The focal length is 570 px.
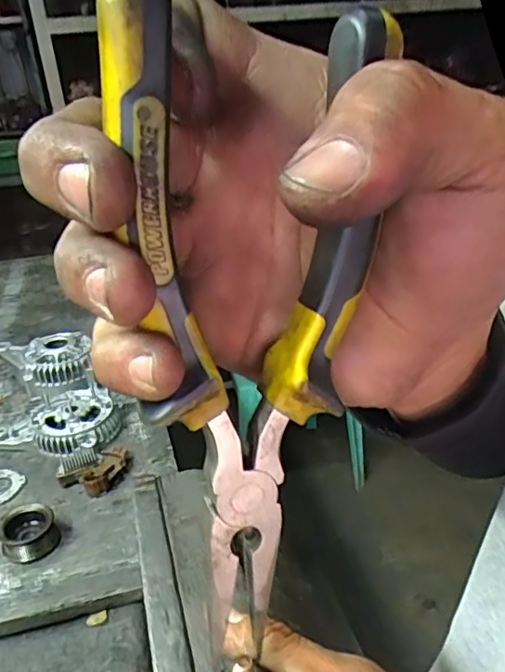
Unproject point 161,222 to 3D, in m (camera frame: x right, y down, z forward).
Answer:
(-0.020, -0.025, 0.131)

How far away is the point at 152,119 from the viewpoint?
0.123 meters

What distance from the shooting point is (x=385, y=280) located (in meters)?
0.160

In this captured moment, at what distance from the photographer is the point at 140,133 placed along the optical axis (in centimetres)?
12.4

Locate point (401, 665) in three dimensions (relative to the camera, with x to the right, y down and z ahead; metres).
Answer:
(0.395, 0.873, 1.460)

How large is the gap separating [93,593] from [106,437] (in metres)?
0.245

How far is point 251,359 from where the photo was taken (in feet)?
0.569

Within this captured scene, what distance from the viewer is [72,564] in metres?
0.593

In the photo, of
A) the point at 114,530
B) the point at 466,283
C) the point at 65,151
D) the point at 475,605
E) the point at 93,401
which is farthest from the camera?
the point at 93,401

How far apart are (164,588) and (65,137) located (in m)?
0.214

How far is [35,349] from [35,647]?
0.492 m

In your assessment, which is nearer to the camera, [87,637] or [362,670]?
[362,670]

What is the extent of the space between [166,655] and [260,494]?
0.112 m

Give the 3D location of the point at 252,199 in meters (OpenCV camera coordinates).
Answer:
(0.000, -0.038, 0.164)

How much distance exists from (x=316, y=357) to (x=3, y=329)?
1151 millimetres

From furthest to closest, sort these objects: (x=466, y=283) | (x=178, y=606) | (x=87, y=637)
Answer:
(x=87, y=637)
(x=178, y=606)
(x=466, y=283)

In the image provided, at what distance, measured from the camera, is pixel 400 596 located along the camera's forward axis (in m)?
1.565

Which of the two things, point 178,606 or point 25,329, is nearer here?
point 178,606

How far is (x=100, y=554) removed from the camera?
0.604 m

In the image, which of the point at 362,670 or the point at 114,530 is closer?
the point at 362,670

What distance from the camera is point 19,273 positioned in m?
1.477

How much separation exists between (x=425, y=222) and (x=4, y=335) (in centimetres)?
114.8

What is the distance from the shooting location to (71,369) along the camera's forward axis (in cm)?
90.4
